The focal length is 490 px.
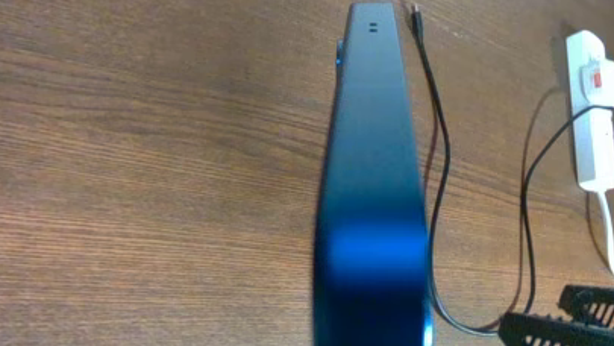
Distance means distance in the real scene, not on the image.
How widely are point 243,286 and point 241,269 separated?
0.036ft

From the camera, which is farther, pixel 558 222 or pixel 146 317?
pixel 558 222

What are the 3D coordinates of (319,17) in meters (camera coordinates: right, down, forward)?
(0.011, -0.125, 0.407)

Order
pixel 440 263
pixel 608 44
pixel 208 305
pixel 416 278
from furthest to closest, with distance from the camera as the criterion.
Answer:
pixel 608 44 → pixel 440 263 → pixel 208 305 → pixel 416 278

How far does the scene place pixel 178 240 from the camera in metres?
0.31

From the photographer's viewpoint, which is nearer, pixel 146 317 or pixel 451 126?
pixel 146 317

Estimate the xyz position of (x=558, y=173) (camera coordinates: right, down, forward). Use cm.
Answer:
(29.5, 0.0, 54.4)

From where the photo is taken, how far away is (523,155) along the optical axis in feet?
1.69

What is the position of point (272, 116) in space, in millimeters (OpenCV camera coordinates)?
(-24, -41, 365)

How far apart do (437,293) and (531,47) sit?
0.34 m

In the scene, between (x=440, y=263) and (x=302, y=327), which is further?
(x=440, y=263)

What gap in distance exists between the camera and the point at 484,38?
0.52m

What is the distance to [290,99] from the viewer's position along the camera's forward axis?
1.234 feet

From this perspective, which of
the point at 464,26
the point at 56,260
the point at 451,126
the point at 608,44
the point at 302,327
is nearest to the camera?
the point at 56,260

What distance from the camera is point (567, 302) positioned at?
311 millimetres

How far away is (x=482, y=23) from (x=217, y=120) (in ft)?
1.10

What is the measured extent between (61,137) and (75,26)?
0.07 m

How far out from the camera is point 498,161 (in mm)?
489

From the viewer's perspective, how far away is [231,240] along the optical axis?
0.33 meters

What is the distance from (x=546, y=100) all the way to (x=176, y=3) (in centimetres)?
42.9

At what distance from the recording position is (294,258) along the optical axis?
34.9cm

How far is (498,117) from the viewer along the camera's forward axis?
19.84 inches

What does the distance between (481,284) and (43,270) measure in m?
0.35
